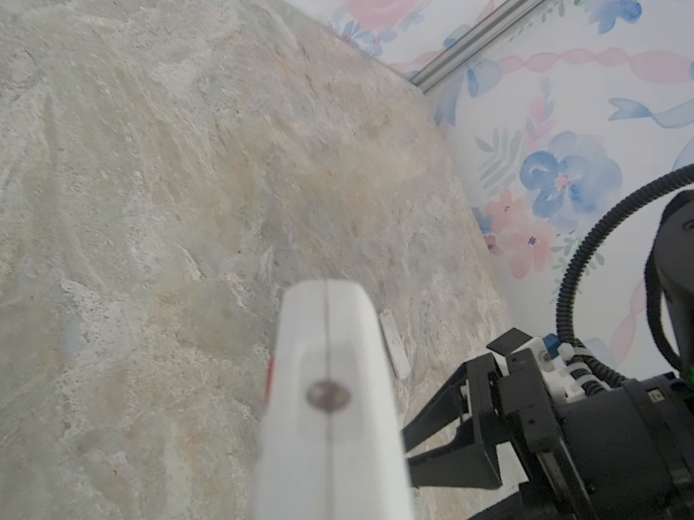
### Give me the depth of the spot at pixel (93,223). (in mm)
266mm

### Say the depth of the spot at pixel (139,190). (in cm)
30.0cm

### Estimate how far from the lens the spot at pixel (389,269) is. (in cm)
50.9cm

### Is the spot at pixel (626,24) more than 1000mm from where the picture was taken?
no

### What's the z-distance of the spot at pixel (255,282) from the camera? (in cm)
34.7cm

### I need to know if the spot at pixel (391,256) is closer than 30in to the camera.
yes

